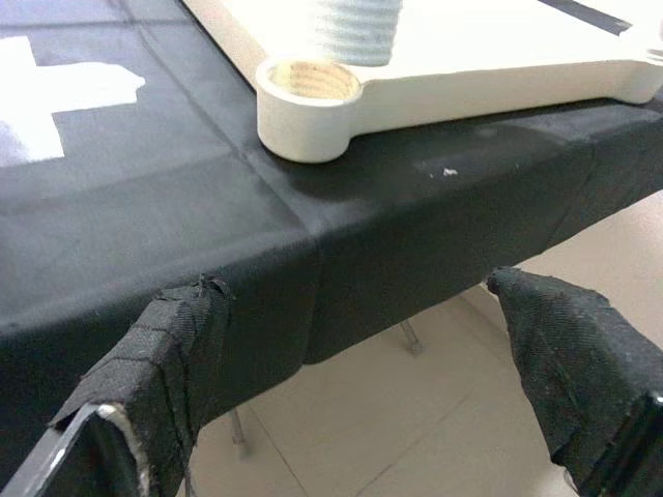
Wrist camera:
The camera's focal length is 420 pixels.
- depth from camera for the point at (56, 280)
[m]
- 0.154 metres
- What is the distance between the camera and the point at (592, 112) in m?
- 0.371 metres
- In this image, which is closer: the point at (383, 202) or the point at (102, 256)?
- The point at (102, 256)
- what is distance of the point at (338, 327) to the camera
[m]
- 0.247 metres
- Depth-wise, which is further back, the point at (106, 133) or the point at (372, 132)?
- The point at (372, 132)
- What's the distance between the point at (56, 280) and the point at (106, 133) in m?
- 0.099 metres
